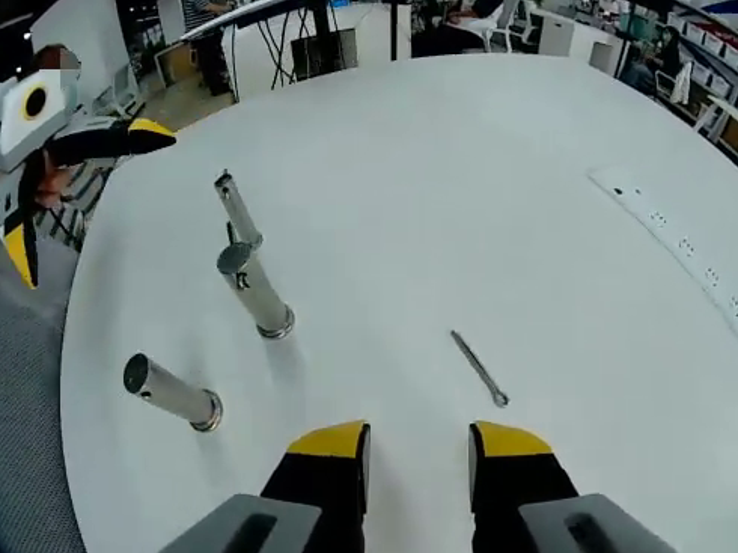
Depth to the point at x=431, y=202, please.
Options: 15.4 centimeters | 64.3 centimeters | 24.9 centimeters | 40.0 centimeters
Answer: 24.9 centimeters
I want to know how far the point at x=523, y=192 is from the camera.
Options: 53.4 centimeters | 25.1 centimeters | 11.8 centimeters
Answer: 25.1 centimeters
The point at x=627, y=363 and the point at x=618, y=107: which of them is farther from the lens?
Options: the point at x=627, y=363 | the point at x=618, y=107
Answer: the point at x=618, y=107
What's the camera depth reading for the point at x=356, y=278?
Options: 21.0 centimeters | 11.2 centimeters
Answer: 21.0 centimeters
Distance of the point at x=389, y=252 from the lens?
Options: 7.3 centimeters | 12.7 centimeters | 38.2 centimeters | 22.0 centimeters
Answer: 22.0 centimeters
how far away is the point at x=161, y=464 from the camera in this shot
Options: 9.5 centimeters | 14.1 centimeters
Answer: 14.1 centimeters
